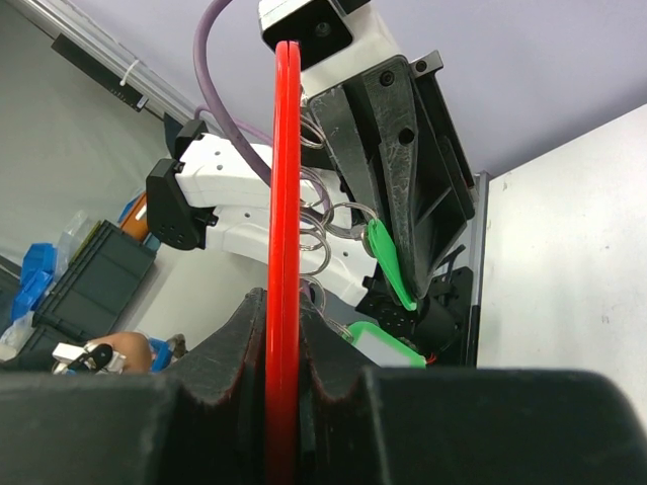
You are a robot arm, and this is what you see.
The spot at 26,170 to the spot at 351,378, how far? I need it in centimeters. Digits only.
298.3

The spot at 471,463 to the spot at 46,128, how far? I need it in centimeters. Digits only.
313.5

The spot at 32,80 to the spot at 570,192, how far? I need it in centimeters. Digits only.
306.7

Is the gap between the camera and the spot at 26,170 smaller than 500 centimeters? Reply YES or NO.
YES

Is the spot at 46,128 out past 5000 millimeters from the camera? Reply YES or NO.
NO

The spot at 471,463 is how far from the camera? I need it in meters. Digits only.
0.030

